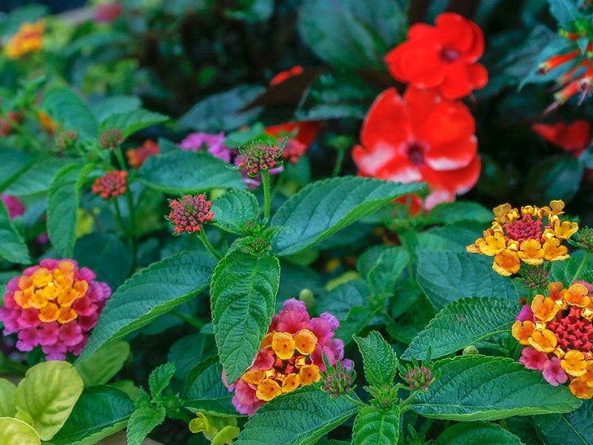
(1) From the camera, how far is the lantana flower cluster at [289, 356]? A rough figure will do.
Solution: I'd say 39 cm.
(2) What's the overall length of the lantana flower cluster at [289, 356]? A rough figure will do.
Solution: Looks like 4 cm.
